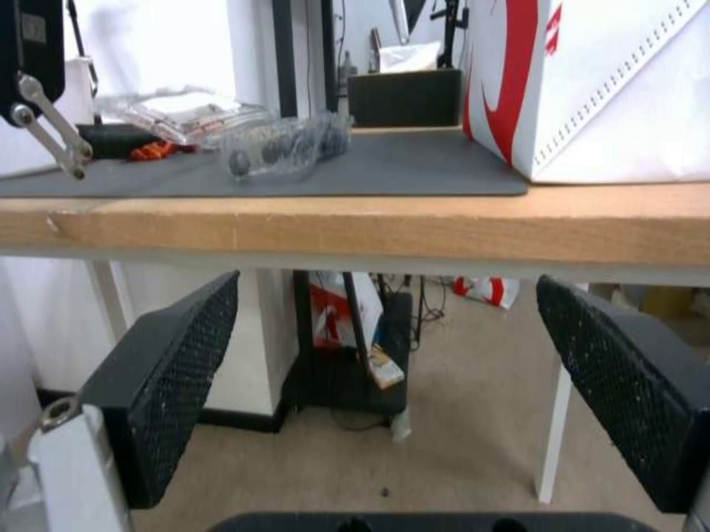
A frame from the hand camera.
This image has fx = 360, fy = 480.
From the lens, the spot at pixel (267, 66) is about 42.7 inches away.
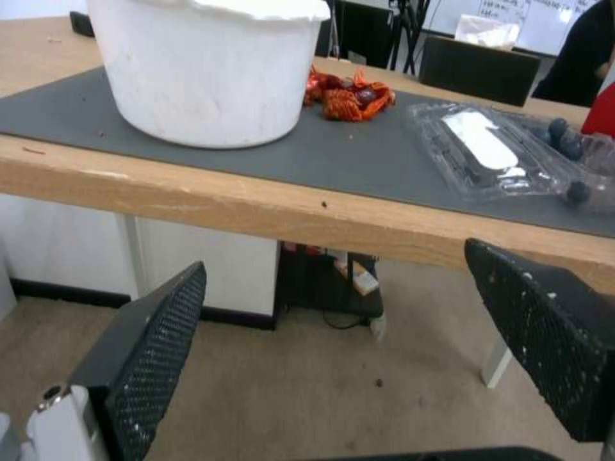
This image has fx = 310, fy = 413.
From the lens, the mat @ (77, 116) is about 11.0 inches away.
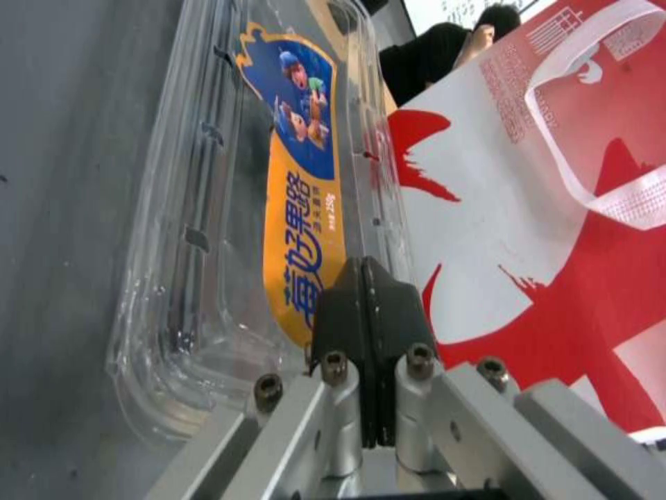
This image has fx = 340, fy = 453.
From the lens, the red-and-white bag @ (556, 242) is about 9.9 inches away.
